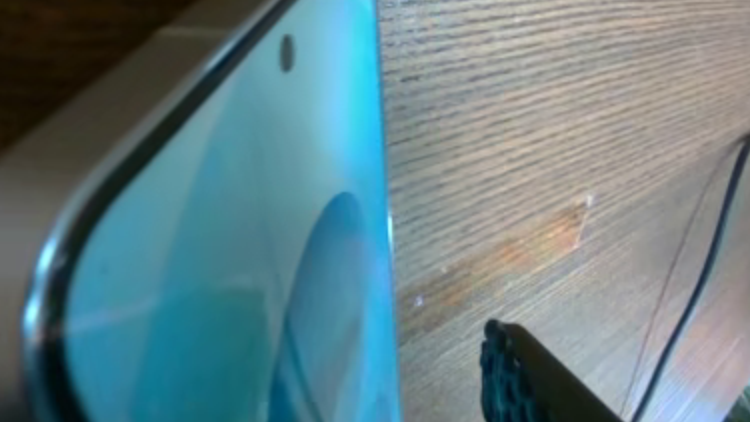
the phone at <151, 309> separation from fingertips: 1.7 in
